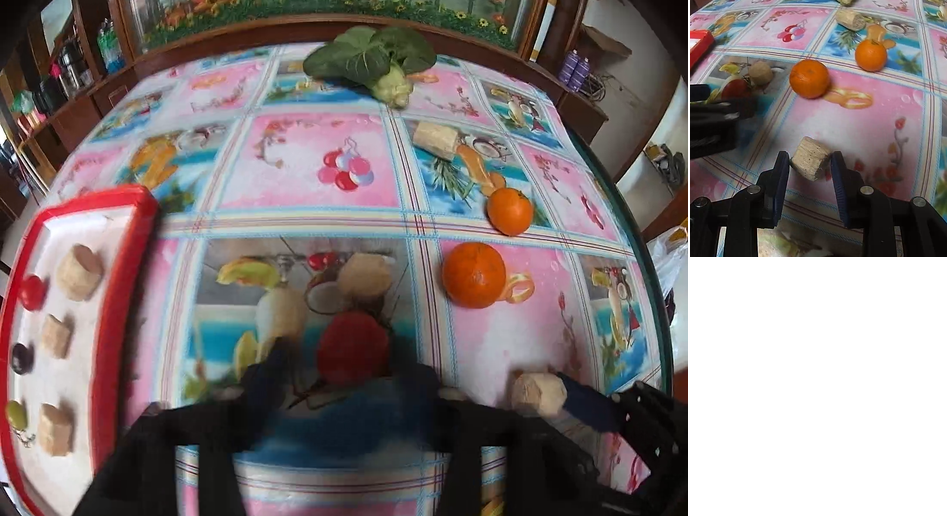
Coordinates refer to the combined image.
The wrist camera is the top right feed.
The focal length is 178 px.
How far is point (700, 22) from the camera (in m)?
0.357
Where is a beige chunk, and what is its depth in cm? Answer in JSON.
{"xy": [811, 161], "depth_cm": 10.7}
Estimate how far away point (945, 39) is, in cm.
19.3
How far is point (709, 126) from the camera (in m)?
0.076
